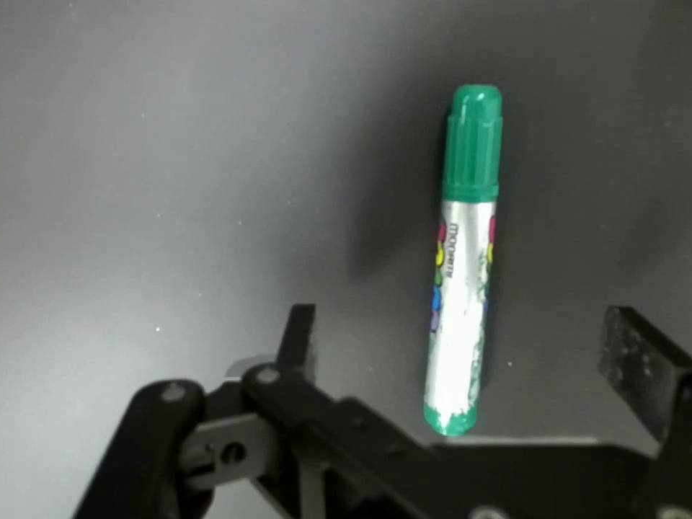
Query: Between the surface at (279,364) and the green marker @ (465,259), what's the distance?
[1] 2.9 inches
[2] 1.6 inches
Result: 1
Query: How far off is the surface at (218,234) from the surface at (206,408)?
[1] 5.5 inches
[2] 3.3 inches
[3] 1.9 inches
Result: 2
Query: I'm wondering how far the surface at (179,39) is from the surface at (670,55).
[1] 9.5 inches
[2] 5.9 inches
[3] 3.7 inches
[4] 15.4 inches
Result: 2
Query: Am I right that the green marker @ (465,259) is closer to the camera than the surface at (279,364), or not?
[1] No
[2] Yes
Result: 1
